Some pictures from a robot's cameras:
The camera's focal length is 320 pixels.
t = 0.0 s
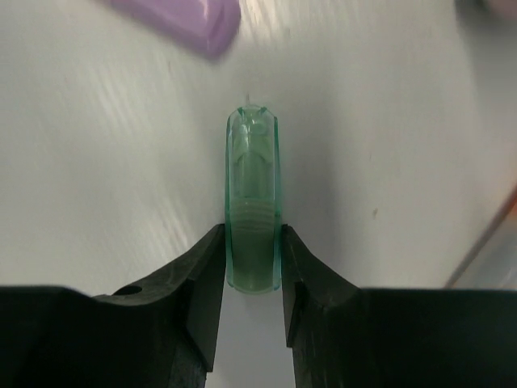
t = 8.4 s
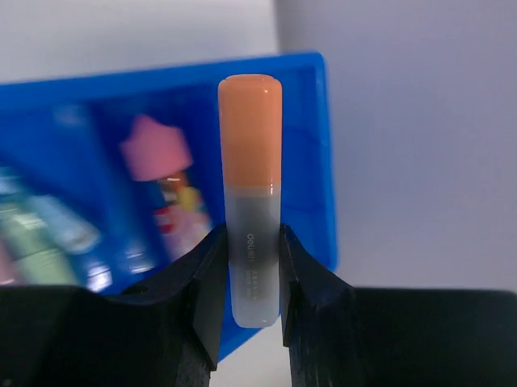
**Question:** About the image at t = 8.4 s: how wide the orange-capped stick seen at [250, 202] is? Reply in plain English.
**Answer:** Somewhere near 1 inch.

